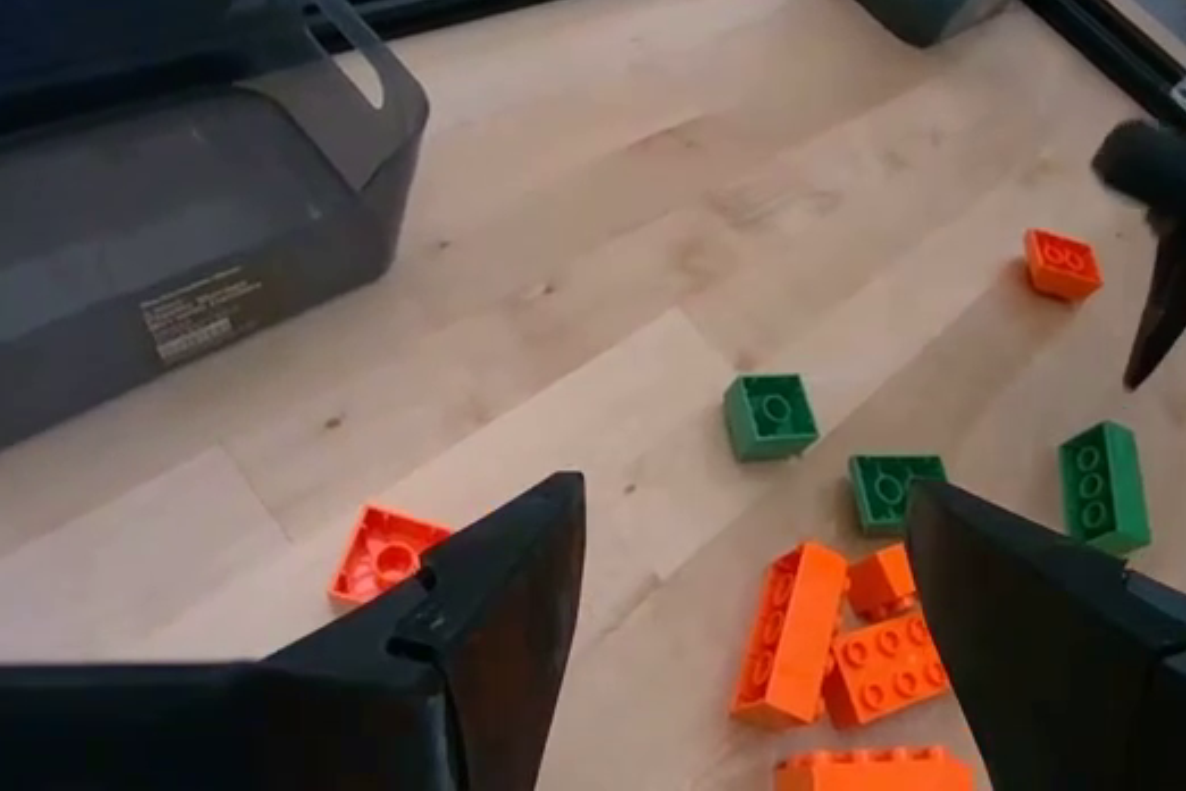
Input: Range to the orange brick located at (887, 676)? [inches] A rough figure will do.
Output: Approximately 11 in
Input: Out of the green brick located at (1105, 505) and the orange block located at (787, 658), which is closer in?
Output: The orange block
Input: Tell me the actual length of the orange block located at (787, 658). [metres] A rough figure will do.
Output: Approximately 0.07 m
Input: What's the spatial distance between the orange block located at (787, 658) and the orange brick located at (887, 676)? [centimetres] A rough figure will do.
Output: Approximately 5 cm
